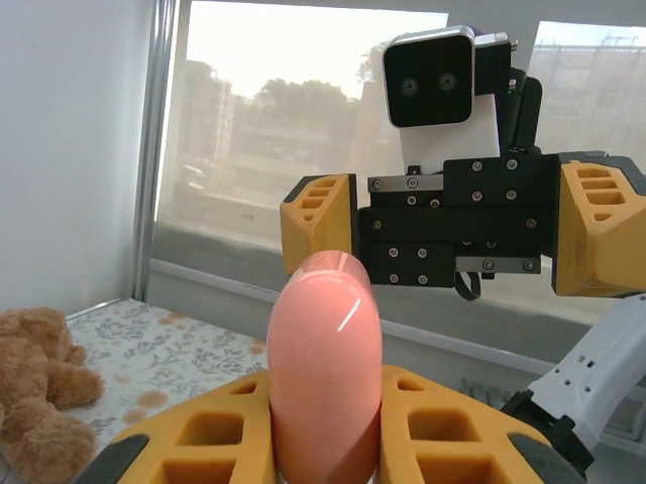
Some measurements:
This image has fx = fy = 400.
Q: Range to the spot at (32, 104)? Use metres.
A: 0.638
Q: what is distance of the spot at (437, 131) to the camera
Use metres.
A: 0.208
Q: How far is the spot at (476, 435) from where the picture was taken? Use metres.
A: 0.067
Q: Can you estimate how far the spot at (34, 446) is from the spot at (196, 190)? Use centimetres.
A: 61.0
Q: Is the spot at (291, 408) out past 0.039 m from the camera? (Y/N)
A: Y
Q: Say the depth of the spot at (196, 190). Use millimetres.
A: 900
